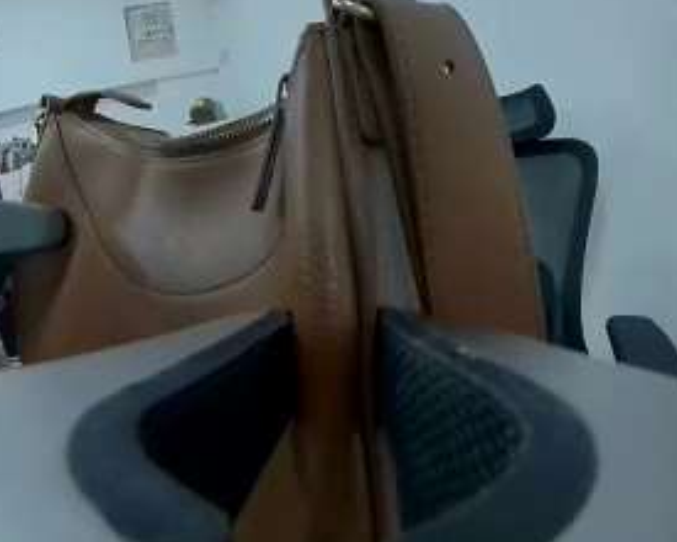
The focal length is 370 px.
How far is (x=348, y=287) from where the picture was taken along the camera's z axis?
0.343 ft

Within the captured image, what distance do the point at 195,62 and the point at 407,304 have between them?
387.7 cm

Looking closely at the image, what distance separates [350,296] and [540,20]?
1.094 metres

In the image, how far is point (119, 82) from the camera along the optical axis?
2853 millimetres

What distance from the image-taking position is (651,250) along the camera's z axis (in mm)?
845

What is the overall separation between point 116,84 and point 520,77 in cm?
345.7

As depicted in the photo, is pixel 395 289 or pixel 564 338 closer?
pixel 395 289

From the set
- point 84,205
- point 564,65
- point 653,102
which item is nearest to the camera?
point 84,205

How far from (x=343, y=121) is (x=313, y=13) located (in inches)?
79.06

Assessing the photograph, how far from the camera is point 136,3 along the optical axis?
2.590 meters

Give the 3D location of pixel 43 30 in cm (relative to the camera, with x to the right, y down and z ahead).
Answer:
(-271.8, -189.8, 230.4)

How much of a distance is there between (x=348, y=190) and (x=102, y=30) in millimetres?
3889

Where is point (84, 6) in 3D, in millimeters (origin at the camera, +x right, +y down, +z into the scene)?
(-2393, -2203, 2384)

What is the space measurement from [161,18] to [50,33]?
1067 millimetres

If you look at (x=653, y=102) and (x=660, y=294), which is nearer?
(x=653, y=102)

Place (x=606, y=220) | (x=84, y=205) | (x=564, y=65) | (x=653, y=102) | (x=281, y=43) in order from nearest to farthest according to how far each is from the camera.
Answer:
(x=84, y=205) < (x=653, y=102) < (x=564, y=65) < (x=606, y=220) < (x=281, y=43)

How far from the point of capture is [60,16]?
2318mm

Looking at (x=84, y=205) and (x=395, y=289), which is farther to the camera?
(x=84, y=205)

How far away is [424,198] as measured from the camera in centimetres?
10.5

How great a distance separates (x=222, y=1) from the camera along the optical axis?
2.615m

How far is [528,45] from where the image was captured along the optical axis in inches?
33.43

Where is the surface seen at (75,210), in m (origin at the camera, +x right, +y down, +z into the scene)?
(-0.158, -0.026, 0.197)

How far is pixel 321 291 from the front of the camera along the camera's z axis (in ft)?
0.344
